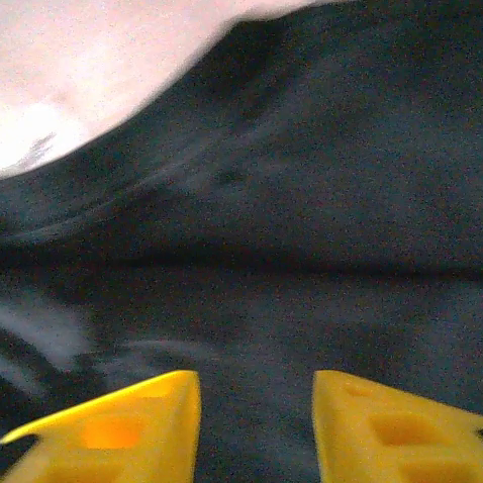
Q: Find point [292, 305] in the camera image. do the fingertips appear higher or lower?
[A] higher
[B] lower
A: B
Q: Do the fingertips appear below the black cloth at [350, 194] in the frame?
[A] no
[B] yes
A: B
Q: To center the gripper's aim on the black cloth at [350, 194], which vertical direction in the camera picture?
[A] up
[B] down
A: A
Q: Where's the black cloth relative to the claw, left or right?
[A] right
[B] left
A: A
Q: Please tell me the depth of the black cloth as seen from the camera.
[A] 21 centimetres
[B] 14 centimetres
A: B
